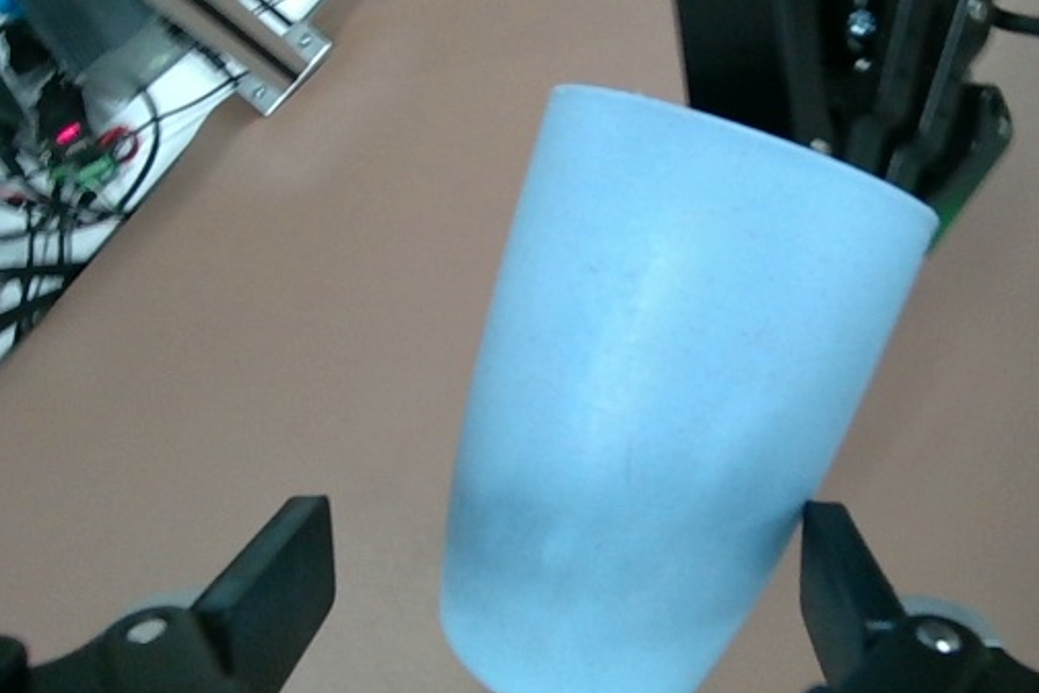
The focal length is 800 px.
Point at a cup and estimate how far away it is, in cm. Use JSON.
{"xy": [706, 277], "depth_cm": 13.3}
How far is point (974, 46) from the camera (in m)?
0.210
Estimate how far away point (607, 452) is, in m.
0.137
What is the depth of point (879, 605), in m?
0.116
